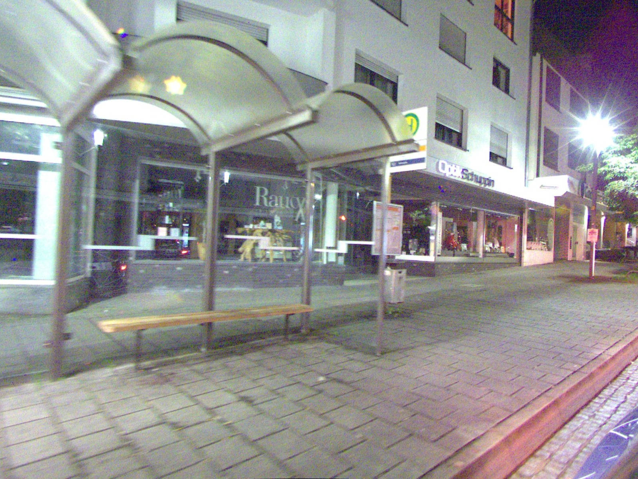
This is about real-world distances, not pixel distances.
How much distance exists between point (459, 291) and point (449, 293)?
0.41 meters

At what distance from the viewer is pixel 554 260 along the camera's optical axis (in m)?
20.8

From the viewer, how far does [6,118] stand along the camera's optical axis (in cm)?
591

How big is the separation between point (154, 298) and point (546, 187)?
56.3 feet

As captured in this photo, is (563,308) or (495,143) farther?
(495,143)

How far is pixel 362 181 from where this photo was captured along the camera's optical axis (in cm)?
1077

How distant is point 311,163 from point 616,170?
15.1 meters

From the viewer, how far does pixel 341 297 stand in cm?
837

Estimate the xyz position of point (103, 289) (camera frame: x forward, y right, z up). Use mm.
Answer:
(7437, -4139, -911)

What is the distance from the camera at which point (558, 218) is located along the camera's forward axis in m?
23.7

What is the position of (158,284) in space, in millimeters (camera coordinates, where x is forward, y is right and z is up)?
(8346, -3442, -919)

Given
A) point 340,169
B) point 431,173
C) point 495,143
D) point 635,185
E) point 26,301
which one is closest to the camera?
point 26,301

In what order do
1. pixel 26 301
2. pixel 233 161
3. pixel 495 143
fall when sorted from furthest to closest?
pixel 495 143 > pixel 233 161 > pixel 26 301

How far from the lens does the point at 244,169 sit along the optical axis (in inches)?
361

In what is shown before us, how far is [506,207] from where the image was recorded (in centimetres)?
1716

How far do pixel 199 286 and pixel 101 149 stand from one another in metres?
3.35

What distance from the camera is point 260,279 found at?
9.35 m

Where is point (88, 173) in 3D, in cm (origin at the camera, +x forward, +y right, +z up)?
(723, -431, 119)

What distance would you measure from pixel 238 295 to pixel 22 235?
5051 millimetres

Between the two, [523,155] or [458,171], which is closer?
[458,171]

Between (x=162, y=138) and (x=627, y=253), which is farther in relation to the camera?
(x=627, y=253)

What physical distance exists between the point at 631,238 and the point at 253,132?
42.4 meters

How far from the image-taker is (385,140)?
4517 millimetres
